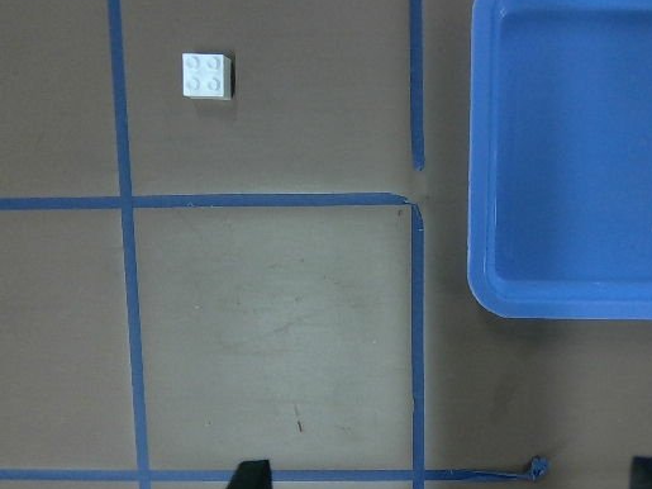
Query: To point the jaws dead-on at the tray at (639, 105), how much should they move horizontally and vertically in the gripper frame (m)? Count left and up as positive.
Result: (-0.170, 0.140)
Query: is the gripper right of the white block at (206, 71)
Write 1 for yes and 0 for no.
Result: 1
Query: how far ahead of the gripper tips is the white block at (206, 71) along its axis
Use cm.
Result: 31.3
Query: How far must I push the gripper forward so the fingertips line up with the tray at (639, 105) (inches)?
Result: 12.9
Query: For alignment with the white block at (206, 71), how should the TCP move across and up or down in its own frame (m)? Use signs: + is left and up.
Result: (0.171, 0.165)
